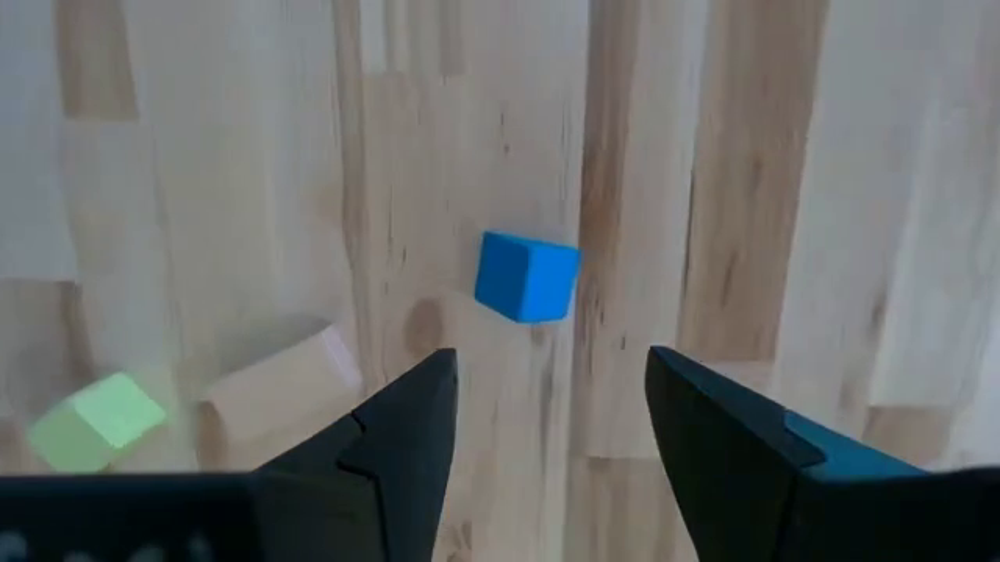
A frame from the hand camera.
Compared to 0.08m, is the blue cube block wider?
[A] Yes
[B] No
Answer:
B
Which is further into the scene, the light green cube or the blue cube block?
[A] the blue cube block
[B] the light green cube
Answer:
B
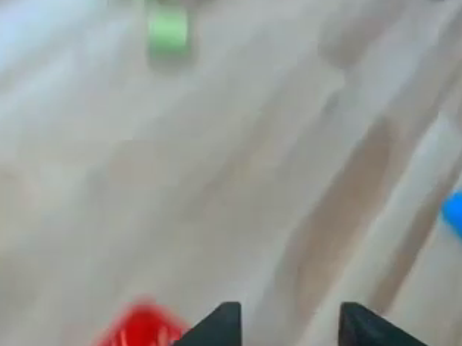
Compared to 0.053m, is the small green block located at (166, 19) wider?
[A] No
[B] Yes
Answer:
A
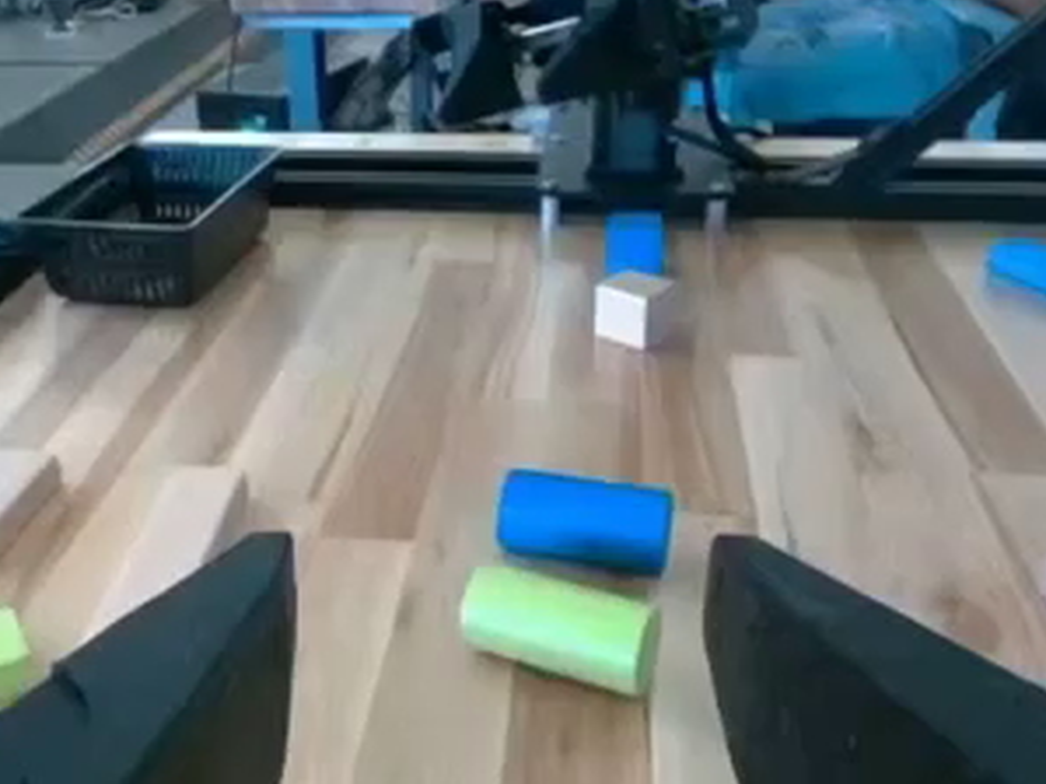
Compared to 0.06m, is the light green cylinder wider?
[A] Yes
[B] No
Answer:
B
